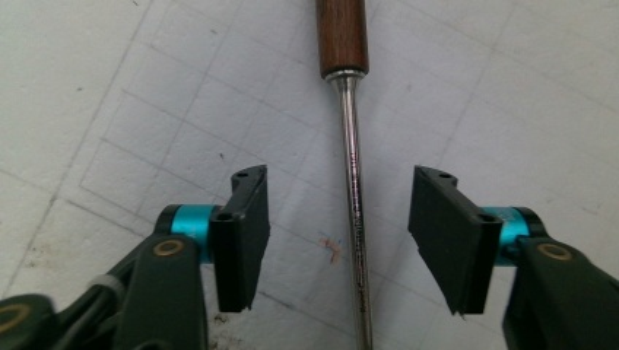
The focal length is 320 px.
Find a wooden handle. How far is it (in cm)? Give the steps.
Pixel: (345, 31)
Edges: (318, 39), (366, 36)
Size in pixels = √((366 - 318)² + (39 - 36)²) = 48 px
True size ≈ 1.6 cm
Depth = focal length · true size / size in pixels = 320 · 1.6 / 48 = 10.7 cm
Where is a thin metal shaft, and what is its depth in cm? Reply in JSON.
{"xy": [345, 79], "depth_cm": 11.0}
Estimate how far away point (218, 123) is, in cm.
12.1
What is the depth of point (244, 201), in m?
0.072
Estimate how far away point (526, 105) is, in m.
0.124
